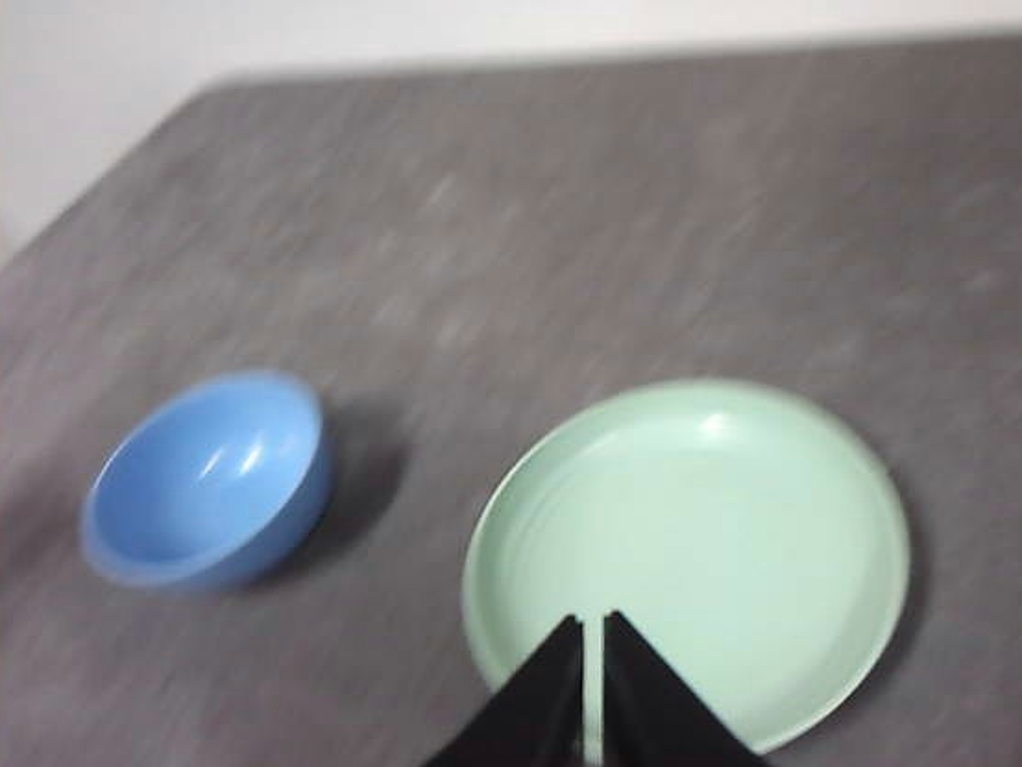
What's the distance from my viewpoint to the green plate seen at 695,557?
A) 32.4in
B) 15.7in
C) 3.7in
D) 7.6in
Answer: B) 15.7in
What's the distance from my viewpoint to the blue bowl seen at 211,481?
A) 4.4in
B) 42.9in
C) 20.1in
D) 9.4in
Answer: C) 20.1in
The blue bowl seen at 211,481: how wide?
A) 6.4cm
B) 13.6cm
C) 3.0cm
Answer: B) 13.6cm
